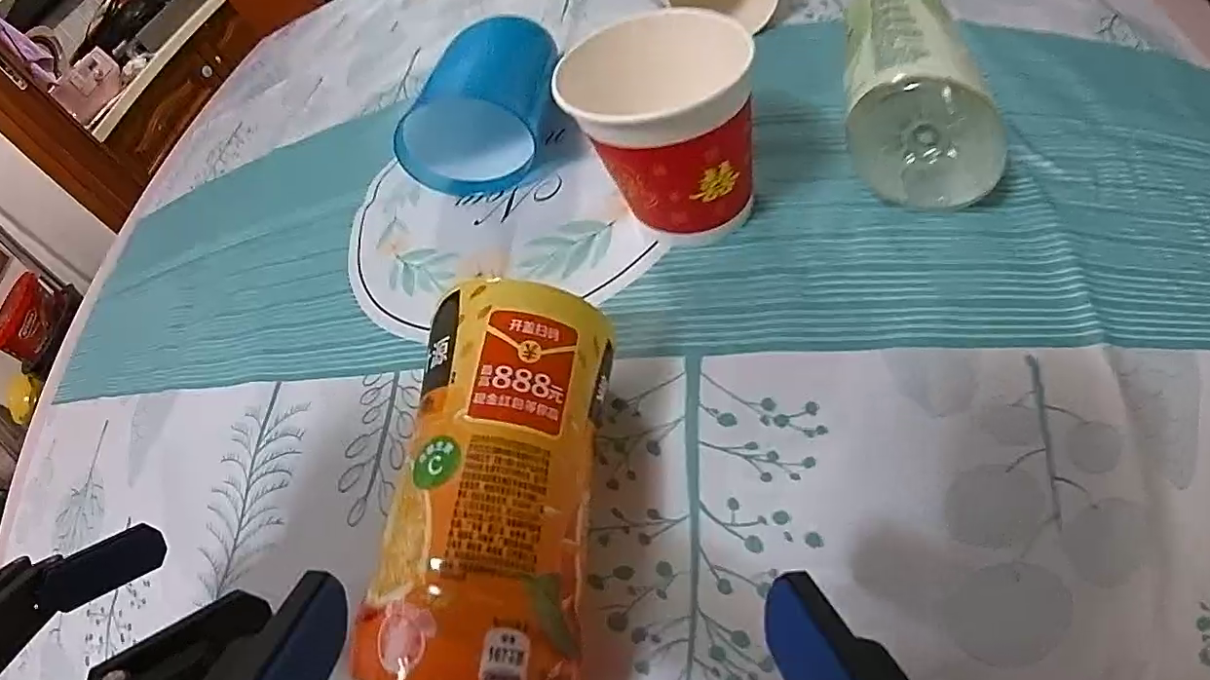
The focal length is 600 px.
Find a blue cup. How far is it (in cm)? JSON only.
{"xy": [469, 132], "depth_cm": 25.1}
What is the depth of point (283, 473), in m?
0.25
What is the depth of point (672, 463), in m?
0.19
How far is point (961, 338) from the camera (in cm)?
16.9
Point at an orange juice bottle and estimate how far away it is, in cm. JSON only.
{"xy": [469, 620], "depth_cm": 13.2}
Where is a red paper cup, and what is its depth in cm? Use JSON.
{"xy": [653, 88], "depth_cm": 18.0}
